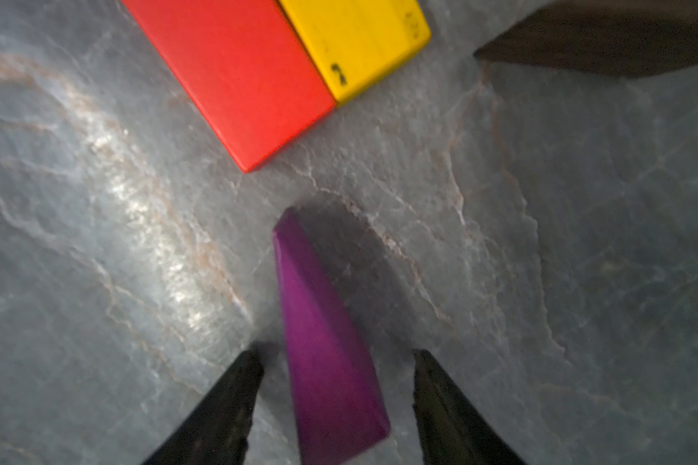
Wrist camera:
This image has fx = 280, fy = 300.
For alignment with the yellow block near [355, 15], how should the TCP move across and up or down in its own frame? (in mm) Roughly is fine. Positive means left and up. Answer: (-6, 98)
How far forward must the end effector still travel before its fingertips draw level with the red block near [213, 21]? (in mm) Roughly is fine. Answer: 15
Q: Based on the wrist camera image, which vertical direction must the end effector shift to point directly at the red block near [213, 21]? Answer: up
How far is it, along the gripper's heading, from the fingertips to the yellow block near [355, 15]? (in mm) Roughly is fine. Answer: 19
